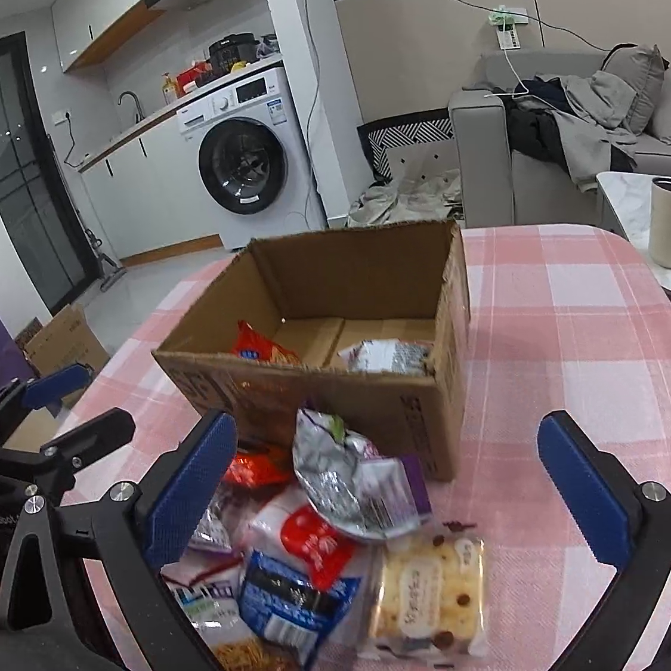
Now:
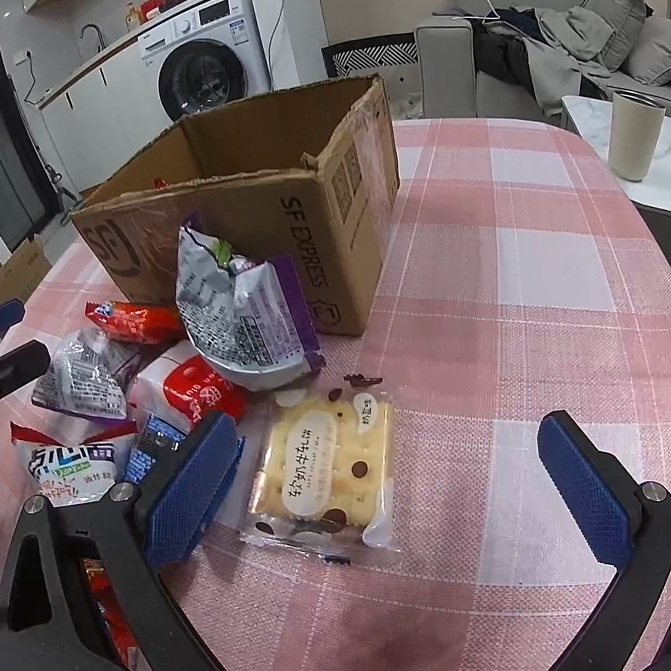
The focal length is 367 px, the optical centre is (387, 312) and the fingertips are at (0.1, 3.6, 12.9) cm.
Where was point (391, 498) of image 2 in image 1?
[487, 618]
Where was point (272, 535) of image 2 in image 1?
[390, 652]
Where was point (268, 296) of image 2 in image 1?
[395, 483]
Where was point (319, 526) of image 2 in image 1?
[429, 643]
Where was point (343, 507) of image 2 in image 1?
[450, 629]
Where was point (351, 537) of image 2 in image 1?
[455, 649]
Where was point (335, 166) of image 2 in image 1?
[445, 361]
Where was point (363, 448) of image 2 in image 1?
[464, 582]
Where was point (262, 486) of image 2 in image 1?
[379, 616]
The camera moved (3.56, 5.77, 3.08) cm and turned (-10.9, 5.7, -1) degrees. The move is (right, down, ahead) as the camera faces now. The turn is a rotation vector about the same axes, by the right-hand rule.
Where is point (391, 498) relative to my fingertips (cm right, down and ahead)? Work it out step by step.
Match in image 1: (487, 618)
Lens distortion: too large to triangulate
Estimated depth ≈ 15.1 cm
Right of the camera ≈ 0.2 cm
Down from the camera ≈ 8.4 cm
Offset = (right, down, depth) - fingertips = (0.2, 8.4, 15.1) - (0.1, 3.6, 12.9) = (0.1, 4.8, 2.2) cm
Is that point where the fingertips would close? no
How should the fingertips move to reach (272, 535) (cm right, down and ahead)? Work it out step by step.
Match in image 1: (390, 652)
Lens distortion: too large to triangulate
Estimated depth ≈ 14.1 cm
Right of the camera ≈ -5.3 cm
Down from the camera ≈ 10.3 cm
Offset = (right, down, depth) - fingertips = (-5.3, 10.3, 14.1) - (0.1, 3.6, 12.9) = (-5.4, 6.7, 1.2) cm
Is that point where the fingertips would close? no
